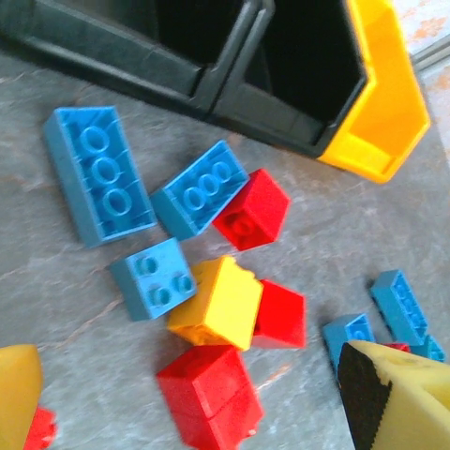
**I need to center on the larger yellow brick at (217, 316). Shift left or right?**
Right

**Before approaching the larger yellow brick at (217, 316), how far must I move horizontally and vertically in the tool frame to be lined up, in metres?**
0.015 m right, then 0.047 m down

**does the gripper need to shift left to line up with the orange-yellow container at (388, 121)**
No

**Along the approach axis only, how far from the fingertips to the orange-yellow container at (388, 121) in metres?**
0.308 m

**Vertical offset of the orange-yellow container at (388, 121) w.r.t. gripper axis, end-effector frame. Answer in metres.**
0.007 m up

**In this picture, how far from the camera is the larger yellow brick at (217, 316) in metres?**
0.181 m

